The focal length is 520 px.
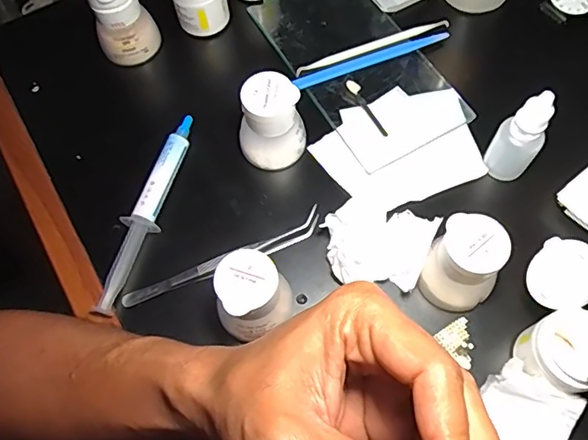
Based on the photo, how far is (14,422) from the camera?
28.8cm

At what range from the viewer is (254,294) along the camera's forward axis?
294 mm

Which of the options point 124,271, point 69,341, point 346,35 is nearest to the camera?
point 69,341

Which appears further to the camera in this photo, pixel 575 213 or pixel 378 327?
pixel 575 213

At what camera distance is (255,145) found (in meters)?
0.39

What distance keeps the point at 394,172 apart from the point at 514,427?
18.7 cm

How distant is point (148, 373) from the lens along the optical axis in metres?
0.24

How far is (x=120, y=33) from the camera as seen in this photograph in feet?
1.36

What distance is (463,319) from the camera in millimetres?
335

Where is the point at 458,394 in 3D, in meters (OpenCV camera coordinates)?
(0.055, 0.058, 0.172)

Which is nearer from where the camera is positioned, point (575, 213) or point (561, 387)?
point (561, 387)

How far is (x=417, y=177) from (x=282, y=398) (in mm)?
238

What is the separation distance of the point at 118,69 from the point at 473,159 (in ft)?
1.01

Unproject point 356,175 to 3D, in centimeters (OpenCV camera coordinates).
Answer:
(4.7, -3.4, 38.9)

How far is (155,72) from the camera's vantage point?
0.46 m

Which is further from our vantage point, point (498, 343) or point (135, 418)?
point (498, 343)

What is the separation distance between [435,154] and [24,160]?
308mm

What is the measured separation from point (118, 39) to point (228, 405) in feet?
1.08

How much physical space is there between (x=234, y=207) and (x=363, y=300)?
20.4cm

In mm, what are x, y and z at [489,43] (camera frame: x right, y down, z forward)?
(175, -157, 462)

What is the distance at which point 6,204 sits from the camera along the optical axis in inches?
44.99

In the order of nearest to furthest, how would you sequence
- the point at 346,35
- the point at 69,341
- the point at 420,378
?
the point at 420,378 < the point at 69,341 < the point at 346,35

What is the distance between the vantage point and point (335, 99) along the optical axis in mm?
416
